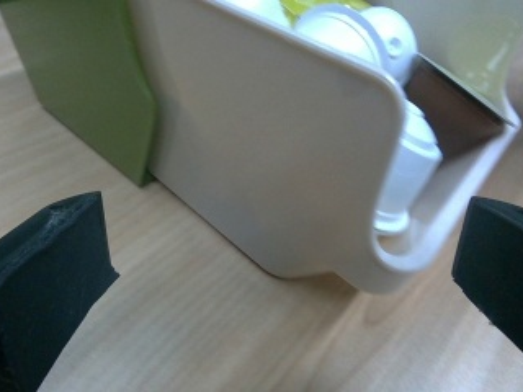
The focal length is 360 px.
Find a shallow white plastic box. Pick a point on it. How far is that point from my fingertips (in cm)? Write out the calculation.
Where the fingertips would meet: pixel (278, 219), depth ≈ 11.4 cm
Shallow white plastic box: pixel (280, 121), depth ≈ 10.5 cm
Forward = object depth − fingertip depth = 10.5 − 11.4 = -0.9 cm
Right of the fingertips ≈ 0.0 cm
Down from the fingertips ≈ -2.9 cm
Total distance = √(forward² + right² + down²) = √((-0.9)² + 0.0² + (-2.9)²) = 3.0 cm
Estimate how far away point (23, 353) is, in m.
0.060
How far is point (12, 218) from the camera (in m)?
0.186
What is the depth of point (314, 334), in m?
0.151
